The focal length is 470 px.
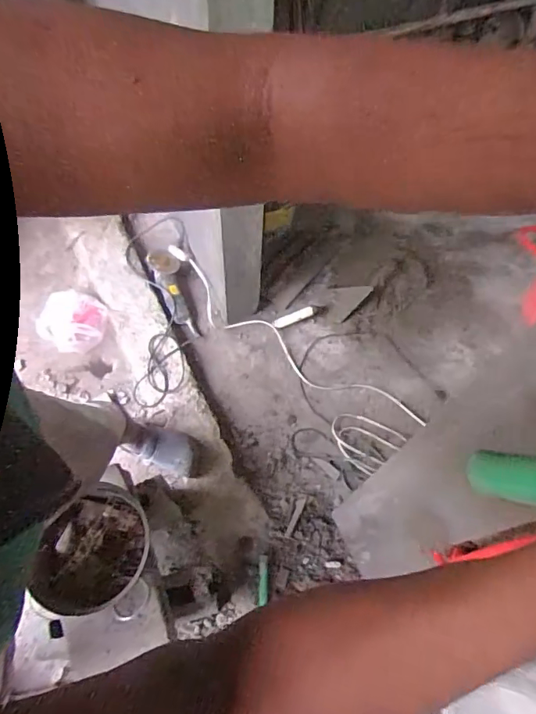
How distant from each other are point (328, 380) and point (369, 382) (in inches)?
5.15

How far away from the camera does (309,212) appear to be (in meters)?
1.718

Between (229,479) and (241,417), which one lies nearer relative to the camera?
(229,479)

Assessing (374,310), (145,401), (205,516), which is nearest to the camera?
(205,516)

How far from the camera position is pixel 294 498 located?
4.371 ft

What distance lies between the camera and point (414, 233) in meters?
1.735

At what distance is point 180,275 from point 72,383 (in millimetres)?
504

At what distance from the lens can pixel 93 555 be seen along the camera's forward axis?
930mm

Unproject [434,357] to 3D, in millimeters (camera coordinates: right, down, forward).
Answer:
(548, 1, 1544)

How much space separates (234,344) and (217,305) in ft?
0.480

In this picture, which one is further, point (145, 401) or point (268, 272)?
point (268, 272)

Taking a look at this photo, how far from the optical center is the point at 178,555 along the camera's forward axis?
50.34 inches

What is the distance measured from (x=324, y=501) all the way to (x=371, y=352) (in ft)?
1.685

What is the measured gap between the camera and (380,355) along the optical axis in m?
1.556

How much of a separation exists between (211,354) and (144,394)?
0.850 ft

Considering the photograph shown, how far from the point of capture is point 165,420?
141.5cm

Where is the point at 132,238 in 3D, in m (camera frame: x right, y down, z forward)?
(-0.489, -0.427, 1.690)

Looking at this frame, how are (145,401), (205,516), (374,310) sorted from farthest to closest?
(374,310)
(145,401)
(205,516)

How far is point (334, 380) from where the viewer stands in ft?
4.953

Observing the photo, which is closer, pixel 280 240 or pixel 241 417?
pixel 241 417

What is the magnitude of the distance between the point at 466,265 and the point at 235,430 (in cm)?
103.9

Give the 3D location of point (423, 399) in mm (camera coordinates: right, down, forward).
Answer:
(479, 132, 1447)

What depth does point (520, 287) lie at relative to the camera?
5.457 feet
